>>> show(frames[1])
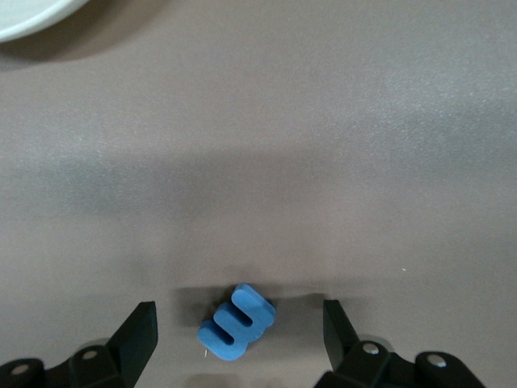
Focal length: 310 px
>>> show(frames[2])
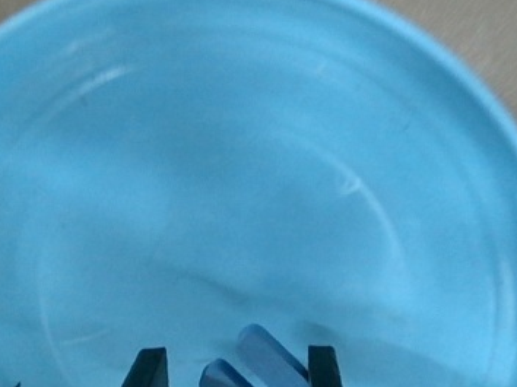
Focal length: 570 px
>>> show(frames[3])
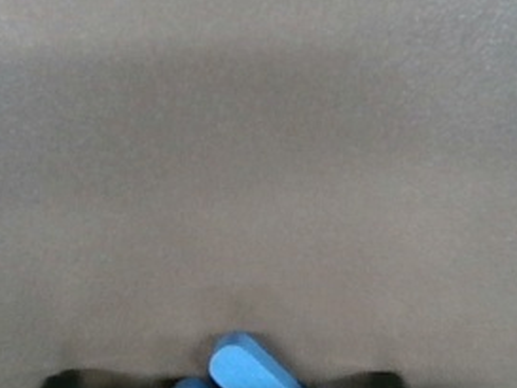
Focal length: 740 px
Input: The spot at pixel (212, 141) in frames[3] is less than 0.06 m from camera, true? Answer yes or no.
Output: no
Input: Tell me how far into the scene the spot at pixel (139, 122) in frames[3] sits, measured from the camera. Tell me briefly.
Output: Looks like 0.146 m.
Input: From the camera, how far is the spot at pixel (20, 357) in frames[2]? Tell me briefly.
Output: Close to 0.183 m.
